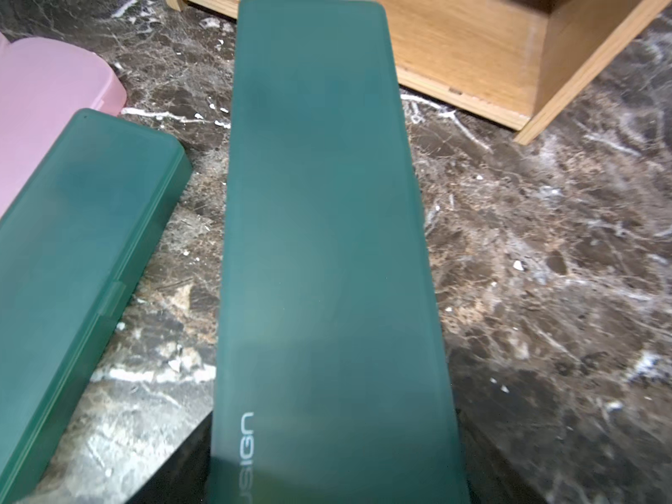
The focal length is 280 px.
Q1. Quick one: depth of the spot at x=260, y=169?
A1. Around 10.3 cm.

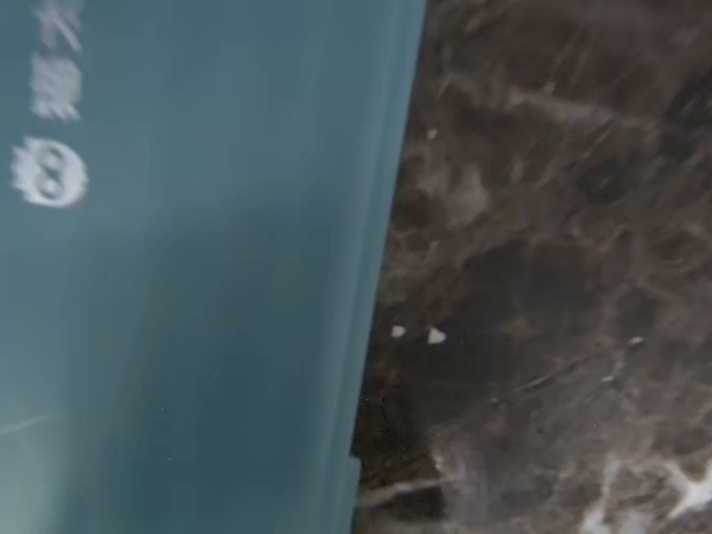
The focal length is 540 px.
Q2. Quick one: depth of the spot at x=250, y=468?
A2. Around 10.9 cm.

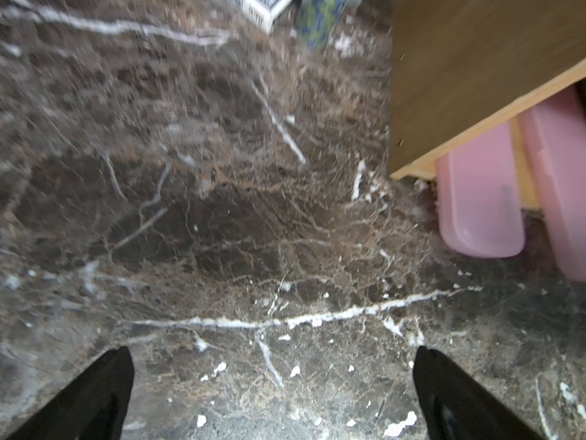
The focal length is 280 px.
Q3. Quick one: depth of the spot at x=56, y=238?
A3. Around 18.5 cm.

